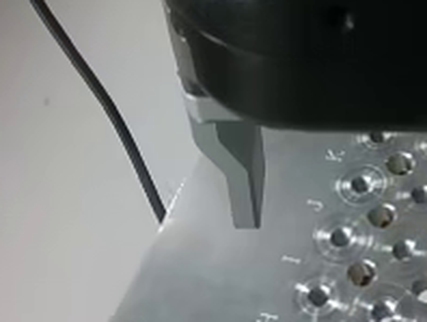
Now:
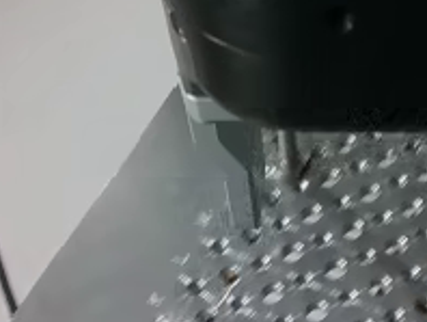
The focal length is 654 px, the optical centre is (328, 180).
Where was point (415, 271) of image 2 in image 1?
out of view
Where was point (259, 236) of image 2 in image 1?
out of view
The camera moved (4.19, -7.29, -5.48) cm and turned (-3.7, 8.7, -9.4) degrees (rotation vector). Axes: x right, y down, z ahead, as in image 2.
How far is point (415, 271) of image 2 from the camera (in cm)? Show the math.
Match in image 1: out of view, so can't triangulate
Depth by eye: about 27.6 cm
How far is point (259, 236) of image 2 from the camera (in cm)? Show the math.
Match in image 1: out of view, so can't triangulate
Depth by eye: about 28.5 cm
